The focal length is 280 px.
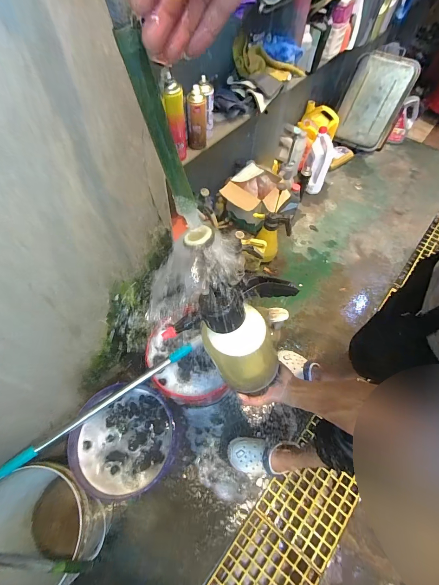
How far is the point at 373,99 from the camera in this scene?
170.6 centimetres

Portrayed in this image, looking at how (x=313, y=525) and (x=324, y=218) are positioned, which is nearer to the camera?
(x=313, y=525)

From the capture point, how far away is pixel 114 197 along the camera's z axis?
491 millimetres

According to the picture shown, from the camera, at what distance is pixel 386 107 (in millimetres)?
1709

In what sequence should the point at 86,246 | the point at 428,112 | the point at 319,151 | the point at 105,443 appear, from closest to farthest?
the point at 86,246
the point at 105,443
the point at 319,151
the point at 428,112

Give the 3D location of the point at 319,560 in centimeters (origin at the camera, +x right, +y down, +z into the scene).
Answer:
(33.7, 91.3, 93.6)

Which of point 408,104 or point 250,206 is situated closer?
point 250,206

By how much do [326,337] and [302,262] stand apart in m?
0.416

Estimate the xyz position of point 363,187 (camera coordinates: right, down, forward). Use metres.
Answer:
(0.877, -0.638, 1.782)

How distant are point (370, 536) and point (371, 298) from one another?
953mm

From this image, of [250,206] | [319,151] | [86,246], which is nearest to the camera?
[86,246]

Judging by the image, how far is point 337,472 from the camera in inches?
40.83

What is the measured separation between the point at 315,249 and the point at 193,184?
719 mm

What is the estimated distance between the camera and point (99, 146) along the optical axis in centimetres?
41.2

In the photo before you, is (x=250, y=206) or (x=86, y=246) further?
(x=250, y=206)

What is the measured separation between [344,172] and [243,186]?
2.889 ft

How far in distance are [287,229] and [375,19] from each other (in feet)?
3.395

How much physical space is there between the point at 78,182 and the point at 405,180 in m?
2.028

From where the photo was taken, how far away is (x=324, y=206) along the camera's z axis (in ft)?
5.531

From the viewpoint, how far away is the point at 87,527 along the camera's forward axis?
675mm

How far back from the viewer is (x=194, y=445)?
3.393 feet

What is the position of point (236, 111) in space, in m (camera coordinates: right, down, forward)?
(0.060, -0.666, 1.066)

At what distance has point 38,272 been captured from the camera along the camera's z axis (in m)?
0.449
